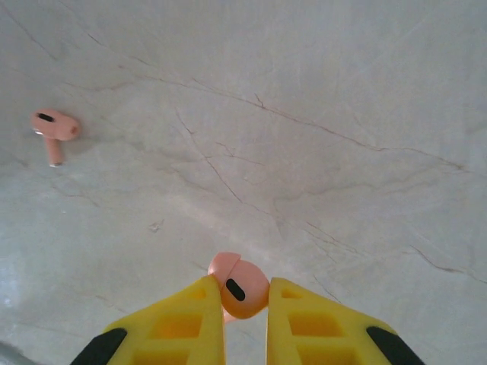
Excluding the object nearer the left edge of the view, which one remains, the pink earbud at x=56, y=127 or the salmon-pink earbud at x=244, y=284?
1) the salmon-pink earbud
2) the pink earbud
1)
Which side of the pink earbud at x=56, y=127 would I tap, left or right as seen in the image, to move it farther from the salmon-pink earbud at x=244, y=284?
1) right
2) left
1)
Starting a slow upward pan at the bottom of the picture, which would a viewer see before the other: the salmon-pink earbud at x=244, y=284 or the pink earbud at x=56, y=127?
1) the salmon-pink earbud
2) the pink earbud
1)
